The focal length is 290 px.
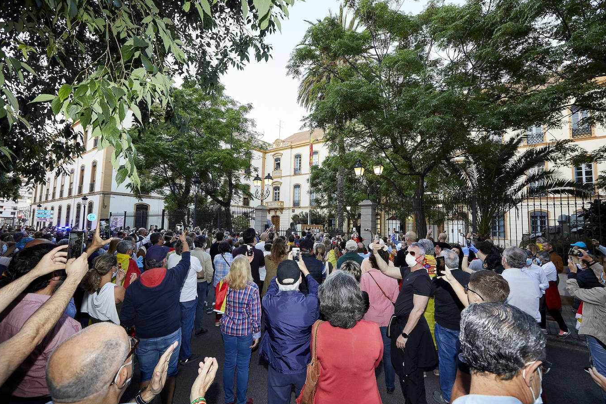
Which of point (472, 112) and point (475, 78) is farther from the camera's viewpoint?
point (475, 78)

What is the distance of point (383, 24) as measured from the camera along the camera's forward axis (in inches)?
499

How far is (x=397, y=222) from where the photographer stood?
82.2 feet

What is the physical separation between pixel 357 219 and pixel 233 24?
1992 centimetres

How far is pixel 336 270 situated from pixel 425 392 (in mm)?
2072

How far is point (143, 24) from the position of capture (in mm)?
2896

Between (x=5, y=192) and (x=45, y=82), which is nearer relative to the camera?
(x=45, y=82)

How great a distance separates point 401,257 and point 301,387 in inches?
126

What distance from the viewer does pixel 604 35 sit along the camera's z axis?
7297 mm

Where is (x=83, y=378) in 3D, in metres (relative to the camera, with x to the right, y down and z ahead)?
(-0.97, 0.78, 1.28)

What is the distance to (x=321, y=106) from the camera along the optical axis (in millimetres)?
11781

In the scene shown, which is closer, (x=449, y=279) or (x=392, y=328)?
(x=449, y=279)

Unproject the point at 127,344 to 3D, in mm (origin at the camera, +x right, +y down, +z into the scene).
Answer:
(-897, 730, 1484)

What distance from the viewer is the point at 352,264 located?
4000 millimetres

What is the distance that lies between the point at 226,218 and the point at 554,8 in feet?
54.8

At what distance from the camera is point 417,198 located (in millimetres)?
11769

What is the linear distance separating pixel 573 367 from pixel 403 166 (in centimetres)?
889

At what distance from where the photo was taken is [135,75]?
6.49 feet

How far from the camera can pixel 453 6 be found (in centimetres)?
1100

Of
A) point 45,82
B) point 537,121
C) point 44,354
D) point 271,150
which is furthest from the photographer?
point 271,150

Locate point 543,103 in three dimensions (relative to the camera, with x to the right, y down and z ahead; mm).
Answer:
(7206, -2943, 8617)

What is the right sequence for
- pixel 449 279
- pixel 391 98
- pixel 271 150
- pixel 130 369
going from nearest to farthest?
pixel 130 369
pixel 449 279
pixel 391 98
pixel 271 150

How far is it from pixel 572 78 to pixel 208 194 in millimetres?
18327
